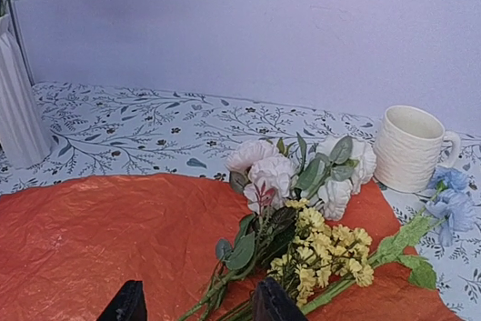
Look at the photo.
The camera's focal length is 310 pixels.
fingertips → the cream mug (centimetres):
33.8
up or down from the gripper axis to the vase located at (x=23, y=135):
down
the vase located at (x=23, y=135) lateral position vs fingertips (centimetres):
26.5 left
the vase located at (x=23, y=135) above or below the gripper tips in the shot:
above
